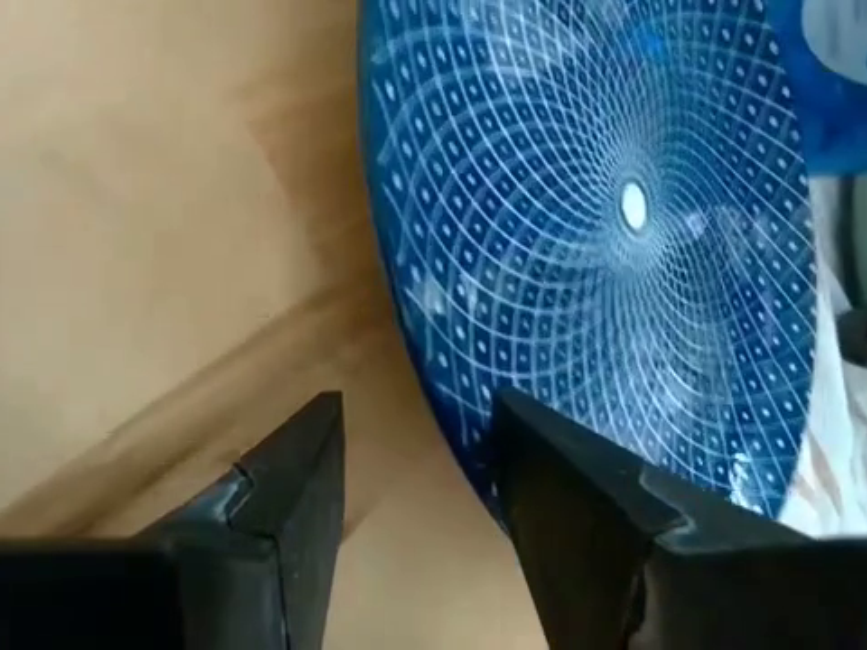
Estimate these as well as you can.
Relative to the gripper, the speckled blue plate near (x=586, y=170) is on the right.
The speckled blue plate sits 146 mm from the camera.
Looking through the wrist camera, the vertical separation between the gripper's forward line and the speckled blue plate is 40 mm up.
